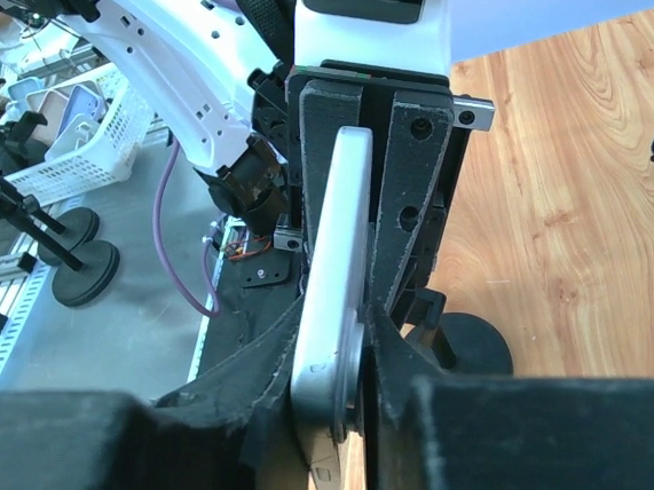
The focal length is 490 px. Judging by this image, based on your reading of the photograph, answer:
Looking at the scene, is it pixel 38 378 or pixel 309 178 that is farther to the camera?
pixel 38 378

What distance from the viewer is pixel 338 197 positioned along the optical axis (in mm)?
102

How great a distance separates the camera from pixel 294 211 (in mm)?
233

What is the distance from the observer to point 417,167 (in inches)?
6.83

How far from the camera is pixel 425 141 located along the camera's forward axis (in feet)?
0.558

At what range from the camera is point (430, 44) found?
174 millimetres

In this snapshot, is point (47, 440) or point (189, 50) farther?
point (189, 50)

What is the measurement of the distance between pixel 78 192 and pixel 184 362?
49.2 centimetres

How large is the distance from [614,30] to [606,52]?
1.74 inches

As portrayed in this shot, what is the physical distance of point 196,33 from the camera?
326mm

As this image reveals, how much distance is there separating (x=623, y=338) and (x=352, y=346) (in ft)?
1.367

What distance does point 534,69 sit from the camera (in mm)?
654

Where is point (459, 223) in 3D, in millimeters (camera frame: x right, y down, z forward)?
(154, -24, 559)

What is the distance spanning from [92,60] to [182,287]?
848mm

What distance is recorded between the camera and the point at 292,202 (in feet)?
0.748

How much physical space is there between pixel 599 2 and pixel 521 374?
21.91 inches

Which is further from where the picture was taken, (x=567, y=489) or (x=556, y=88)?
(x=556, y=88)

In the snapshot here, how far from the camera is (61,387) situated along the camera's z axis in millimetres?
665

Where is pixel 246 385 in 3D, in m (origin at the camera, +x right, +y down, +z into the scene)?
(-0.013, 0.023, 0.081)

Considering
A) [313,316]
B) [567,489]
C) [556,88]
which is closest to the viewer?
[567,489]

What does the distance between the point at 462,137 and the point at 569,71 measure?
53.7 cm

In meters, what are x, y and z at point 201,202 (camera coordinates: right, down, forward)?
(-0.194, -0.067, 0.776)

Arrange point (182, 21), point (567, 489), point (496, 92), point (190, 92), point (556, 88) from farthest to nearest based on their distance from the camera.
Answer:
point (496, 92), point (556, 88), point (190, 92), point (182, 21), point (567, 489)
